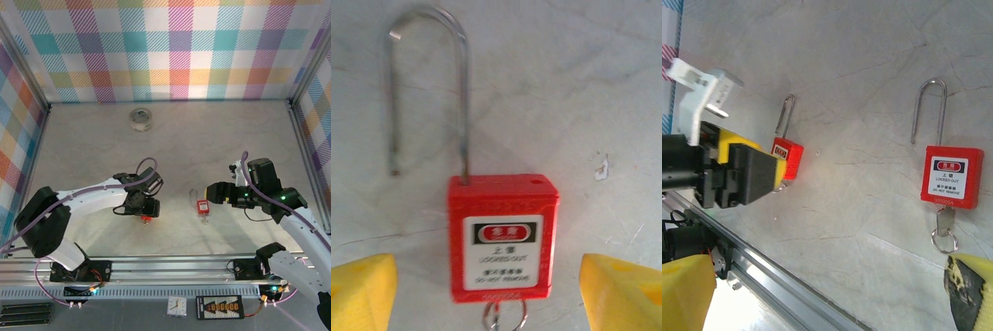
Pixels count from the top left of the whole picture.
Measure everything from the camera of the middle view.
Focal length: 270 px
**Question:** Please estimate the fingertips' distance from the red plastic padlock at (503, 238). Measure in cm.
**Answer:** 1.1 centimeters

